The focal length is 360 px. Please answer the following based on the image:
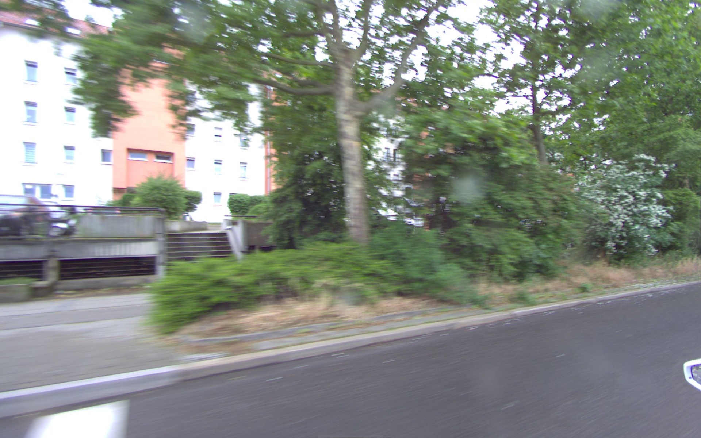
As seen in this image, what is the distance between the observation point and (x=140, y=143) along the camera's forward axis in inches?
1051

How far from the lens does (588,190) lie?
1080 cm

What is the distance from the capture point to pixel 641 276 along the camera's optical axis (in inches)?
388

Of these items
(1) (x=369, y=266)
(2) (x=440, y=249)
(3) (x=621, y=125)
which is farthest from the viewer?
(3) (x=621, y=125)

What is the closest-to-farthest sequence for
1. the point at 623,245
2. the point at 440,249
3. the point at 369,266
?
the point at 369,266 < the point at 440,249 < the point at 623,245

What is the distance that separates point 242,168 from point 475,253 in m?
27.7

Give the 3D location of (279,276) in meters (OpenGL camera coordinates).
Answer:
(-1.11, -0.81, -5.44)

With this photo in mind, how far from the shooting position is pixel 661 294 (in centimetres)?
817

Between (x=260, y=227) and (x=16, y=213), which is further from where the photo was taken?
(x=260, y=227)

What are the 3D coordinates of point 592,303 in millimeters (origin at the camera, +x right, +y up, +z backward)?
(4731, -1560, -7124)

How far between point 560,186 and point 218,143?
27855mm

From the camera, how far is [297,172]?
578 inches

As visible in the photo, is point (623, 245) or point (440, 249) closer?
point (440, 249)

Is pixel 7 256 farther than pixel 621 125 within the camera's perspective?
No

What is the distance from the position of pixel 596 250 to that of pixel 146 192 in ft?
61.8

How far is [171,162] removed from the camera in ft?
91.6

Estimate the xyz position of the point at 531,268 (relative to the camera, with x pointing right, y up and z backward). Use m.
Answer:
(4.14, -1.04, -8.37)

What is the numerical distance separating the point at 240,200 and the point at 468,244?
19.9 metres

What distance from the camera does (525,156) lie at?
7.47m

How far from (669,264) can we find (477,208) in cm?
831

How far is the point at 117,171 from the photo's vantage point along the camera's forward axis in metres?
26.0

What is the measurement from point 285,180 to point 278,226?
2.20 m

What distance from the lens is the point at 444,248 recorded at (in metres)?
7.36
